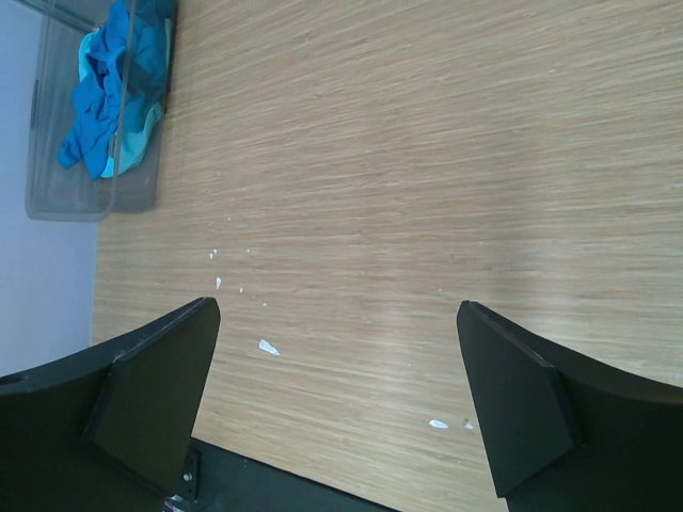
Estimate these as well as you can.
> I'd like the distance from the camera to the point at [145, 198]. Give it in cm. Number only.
68.9
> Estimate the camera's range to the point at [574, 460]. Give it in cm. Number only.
7.4
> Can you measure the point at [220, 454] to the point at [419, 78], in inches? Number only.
20.9
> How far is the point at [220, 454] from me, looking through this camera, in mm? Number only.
559
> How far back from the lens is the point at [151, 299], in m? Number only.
0.672
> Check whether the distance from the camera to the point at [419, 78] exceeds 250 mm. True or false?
True
